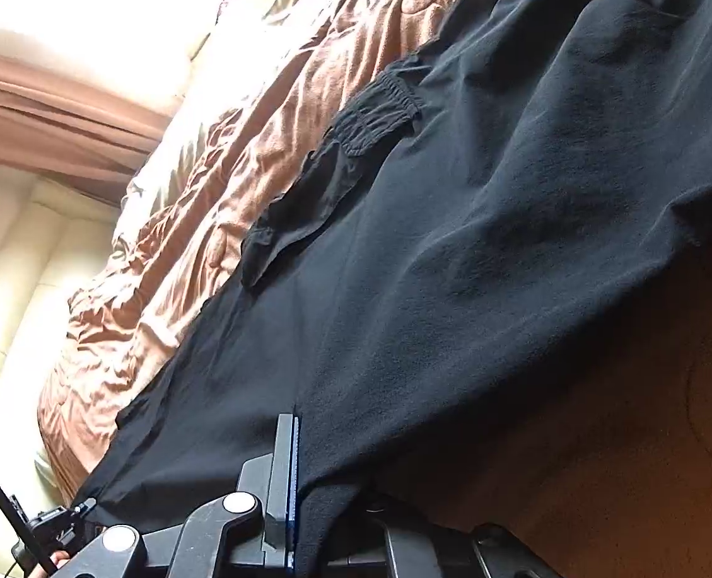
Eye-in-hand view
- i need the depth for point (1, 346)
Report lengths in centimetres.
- Depth: 89cm.
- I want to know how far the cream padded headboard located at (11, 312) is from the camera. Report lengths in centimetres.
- It's roughly 97cm from the lens.
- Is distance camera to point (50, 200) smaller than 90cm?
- no
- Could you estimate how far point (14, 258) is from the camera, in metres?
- Maybe 1.11m.
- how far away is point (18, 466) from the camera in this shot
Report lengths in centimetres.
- The depth is 70cm.
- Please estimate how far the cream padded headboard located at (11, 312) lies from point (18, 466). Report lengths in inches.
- My estimate is 22in.
